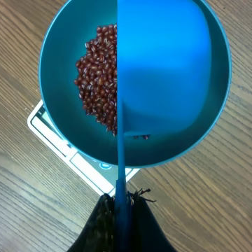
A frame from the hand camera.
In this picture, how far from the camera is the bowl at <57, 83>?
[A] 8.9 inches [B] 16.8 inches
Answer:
[A]
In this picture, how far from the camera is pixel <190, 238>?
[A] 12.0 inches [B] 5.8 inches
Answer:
[A]
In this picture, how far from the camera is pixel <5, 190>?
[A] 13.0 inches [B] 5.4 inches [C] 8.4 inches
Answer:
[A]
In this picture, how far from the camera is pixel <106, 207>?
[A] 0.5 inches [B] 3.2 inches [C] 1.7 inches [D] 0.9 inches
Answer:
[B]
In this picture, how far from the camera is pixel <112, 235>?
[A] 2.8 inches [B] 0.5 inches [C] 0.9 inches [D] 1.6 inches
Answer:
[A]
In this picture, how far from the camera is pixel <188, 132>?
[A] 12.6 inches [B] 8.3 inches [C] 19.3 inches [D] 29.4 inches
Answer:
[B]
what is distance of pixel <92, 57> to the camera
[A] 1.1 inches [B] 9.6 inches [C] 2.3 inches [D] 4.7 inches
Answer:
[B]
